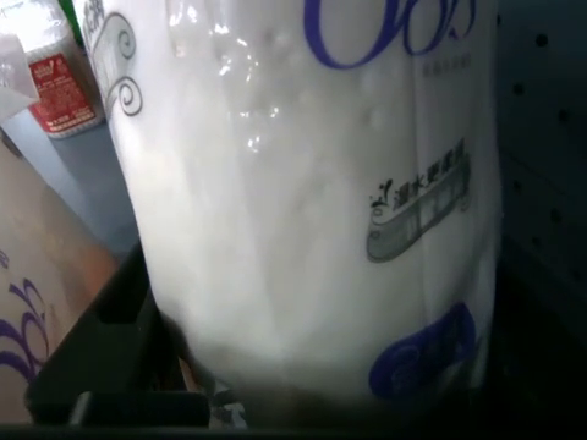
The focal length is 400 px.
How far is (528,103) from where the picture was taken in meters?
0.24

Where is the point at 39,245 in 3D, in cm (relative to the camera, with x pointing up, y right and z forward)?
(-0.9, -8.7, 13.2)

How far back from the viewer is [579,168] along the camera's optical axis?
220mm

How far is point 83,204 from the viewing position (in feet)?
0.95

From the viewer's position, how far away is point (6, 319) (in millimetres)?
99

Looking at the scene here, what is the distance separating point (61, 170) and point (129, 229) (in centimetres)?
9.4

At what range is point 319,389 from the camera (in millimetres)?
77

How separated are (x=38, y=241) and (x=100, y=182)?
0.19m

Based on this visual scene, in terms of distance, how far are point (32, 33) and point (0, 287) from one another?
27.5 cm

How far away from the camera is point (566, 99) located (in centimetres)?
21.7

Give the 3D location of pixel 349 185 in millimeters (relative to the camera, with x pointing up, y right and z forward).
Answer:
(5, 9, 64)

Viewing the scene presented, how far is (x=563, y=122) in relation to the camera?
222 millimetres

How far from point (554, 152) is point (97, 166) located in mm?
316

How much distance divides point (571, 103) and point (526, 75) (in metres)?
0.03

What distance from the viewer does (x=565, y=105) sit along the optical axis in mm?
219

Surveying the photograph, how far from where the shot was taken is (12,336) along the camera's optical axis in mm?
99

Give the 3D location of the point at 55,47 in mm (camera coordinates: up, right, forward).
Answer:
(128, -176, 283)
